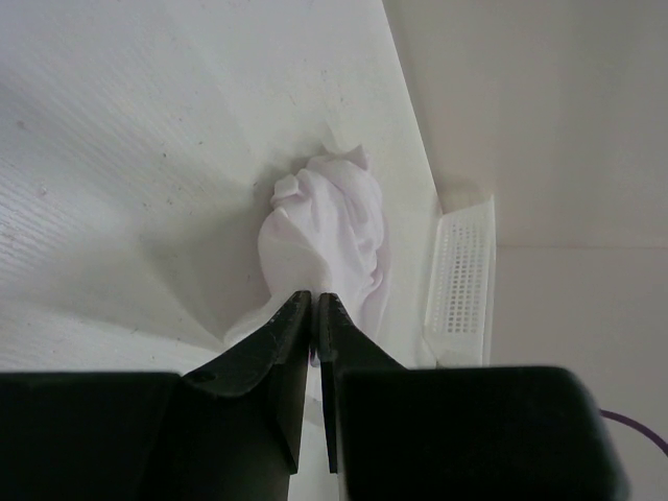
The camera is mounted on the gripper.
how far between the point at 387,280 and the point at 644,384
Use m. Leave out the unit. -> 0.674
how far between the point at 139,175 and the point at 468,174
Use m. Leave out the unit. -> 0.713
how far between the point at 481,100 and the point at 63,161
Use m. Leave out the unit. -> 0.623
